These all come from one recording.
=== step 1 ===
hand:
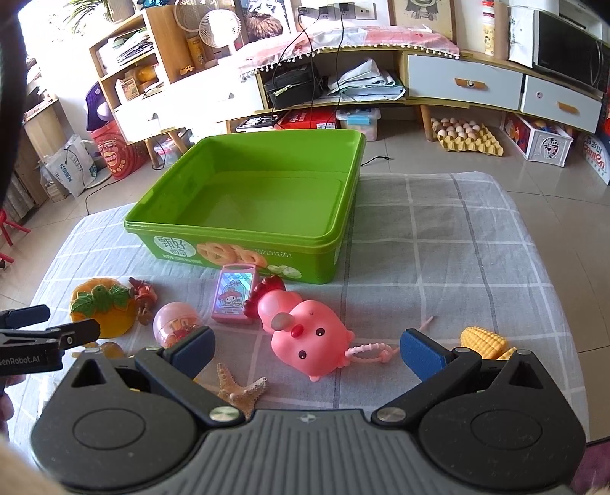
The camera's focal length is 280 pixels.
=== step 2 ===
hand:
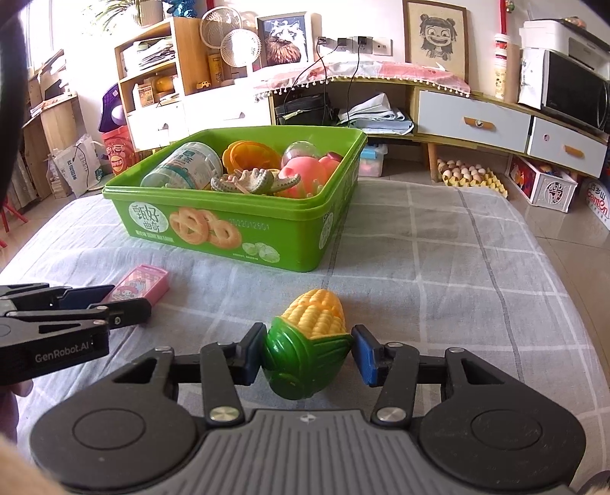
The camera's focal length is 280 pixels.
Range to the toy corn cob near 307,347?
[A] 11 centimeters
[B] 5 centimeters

A

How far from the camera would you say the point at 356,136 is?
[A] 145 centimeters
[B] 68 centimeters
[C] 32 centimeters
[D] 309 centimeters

C

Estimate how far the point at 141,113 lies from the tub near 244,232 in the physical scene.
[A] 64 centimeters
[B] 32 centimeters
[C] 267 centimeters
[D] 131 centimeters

D

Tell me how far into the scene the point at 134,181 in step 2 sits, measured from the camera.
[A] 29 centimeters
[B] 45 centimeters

A

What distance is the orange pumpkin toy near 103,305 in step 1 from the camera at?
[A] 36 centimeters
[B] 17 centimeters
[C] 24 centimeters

C

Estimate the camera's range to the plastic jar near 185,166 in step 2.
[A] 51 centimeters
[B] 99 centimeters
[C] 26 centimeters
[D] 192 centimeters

C

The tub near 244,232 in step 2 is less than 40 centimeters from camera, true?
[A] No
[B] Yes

B

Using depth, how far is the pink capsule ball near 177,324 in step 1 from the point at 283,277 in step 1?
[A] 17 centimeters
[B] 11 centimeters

B

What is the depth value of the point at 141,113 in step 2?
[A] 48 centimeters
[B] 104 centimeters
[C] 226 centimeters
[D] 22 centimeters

B

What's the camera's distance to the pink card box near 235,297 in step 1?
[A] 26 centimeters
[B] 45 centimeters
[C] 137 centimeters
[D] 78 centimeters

A

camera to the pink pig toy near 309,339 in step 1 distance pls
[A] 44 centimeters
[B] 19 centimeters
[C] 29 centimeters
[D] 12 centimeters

B

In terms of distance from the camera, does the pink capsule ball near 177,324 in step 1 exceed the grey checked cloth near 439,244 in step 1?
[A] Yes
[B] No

B

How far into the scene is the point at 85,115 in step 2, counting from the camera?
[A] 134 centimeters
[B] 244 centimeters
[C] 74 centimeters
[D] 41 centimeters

A

